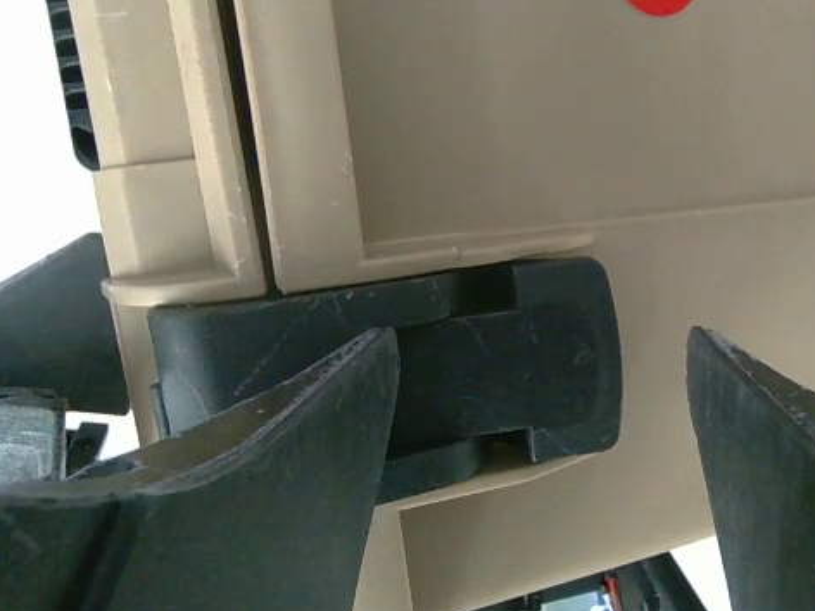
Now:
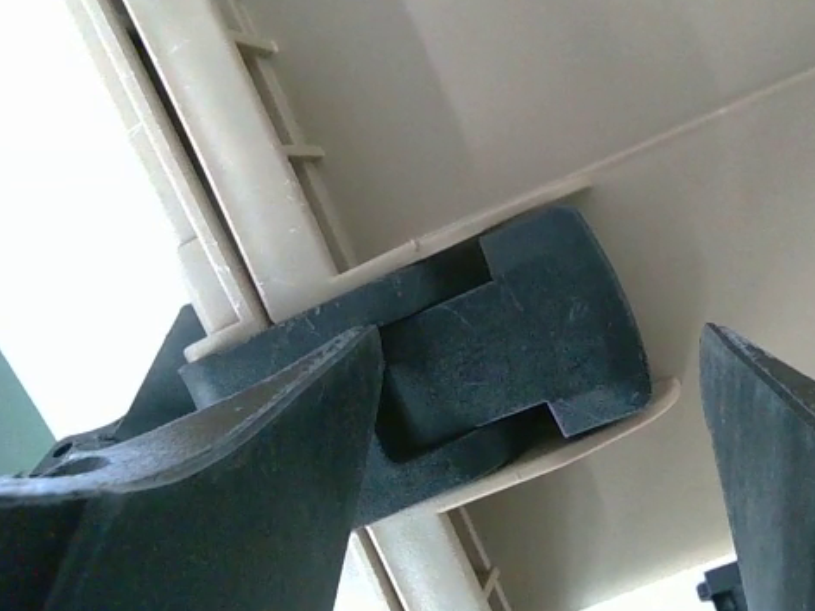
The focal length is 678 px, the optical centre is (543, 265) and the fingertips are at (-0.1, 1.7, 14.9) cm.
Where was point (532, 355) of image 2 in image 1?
[530, 384]
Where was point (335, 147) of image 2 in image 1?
[370, 126]
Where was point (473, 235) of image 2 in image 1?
[506, 260]
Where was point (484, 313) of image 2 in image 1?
[500, 337]
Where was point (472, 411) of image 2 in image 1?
[460, 422]
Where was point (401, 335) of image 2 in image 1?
[414, 339]
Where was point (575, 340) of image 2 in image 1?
[573, 380]
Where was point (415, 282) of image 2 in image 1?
[446, 290]
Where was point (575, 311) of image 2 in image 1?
[582, 355]
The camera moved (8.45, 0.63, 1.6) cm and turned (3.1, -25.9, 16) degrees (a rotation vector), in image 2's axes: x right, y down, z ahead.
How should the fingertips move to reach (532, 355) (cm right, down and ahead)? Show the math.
Same point in image 1: (530, 384)
Lens distortion: small
Corrected for the turn = (530, 384) rotated by (-3.1, 25.9, -16) degrees = (899, 390)
Parallax in x = 899 - 532 = 367 px
Pixels from centre = 899 - 543 = 356 px
Depth = (focal length · move right - pixels from centre · move ahead) / parallax = (678 · 8.45 - 356 · 1.6) / 367 = (5729.1 - 569.6) / 367 = 5159.5 / 367 = 14.1 cm
Right of the camera = (x - centre x) · depth / focal length = (532 - 543) · 14.1 / 678 = -0.2 cm
Down from the camera = (y - centre y) · depth / focal length = (355 - 265) · 14.1 / 678 = 1.9 cm
Offset = (right, down, depth) - fingertips = (-0.2, 1.9, 14.1) - (-0.1, 1.7, 14.9) = (-0.1, 0.2, -0.8) cm
Between the fingers? yes
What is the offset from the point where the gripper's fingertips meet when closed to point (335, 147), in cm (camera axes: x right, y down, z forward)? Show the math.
Same point in image 1: (370, 126)
Lens distortion: small
Corrected for the turn = (370, 126) rotated by (-3.1, 25.9, -16) degrees = (652, 175)
Parallax in x = 652 - 335 = 317 px
Pixels from centre = 652 - 543 = 109 px
Depth = (focal length · move right - pixels from centre · move ahead) / parallax = (678 · 8.45 - 109 · 1.6) / 317 = (5729.1 - 174.4) / 317 = 5554.7 / 317 = 17.5 cm
Right of the camera = (x - centre x) · depth / focal length = (335 - 543) · 17.5 / 678 = -5.4 cm
Down from the camera = (y - centre y) · depth / focal length = (147 - 265) · 17.5 / 678 = -3.0 cm
Offset = (right, down, depth) - fingertips = (-5.4, -3.0, 17.5) - (-0.1, 1.7, 14.9) = (-5.3, -4.7, 2.6) cm
Between the fingers? no
